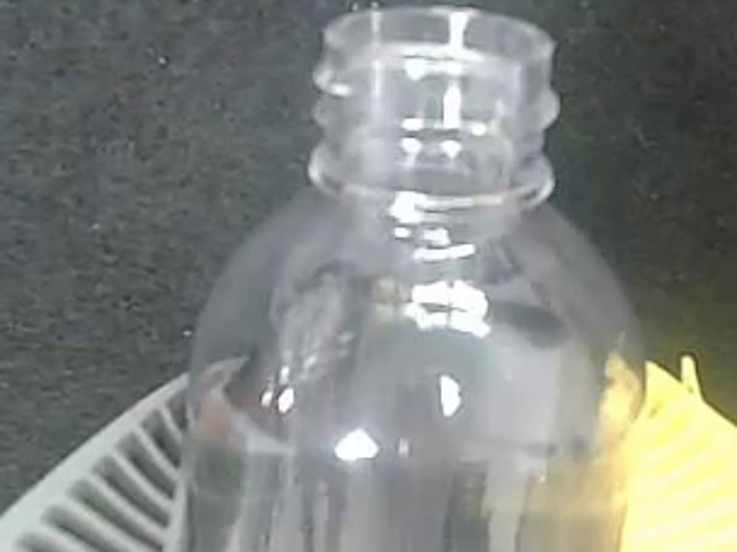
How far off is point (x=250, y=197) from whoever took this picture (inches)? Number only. 6.4
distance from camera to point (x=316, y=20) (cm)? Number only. 15.0
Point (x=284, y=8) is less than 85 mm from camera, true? no
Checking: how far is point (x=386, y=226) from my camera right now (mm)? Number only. 98
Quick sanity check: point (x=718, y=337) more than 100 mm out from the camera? yes
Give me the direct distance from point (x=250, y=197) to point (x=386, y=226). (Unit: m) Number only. 0.068
